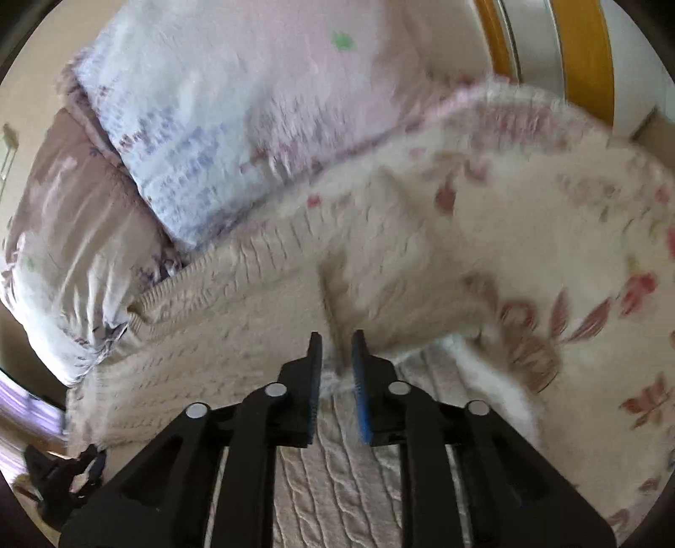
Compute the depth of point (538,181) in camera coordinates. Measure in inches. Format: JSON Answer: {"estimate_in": 5.9}
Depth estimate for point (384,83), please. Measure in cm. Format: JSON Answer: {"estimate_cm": 21.6}
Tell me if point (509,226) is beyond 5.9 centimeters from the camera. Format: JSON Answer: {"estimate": true}
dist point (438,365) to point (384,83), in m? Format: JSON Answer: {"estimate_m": 0.265}
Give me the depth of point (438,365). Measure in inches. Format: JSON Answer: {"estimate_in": 4.6}
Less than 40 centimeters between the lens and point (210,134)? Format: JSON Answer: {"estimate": true}
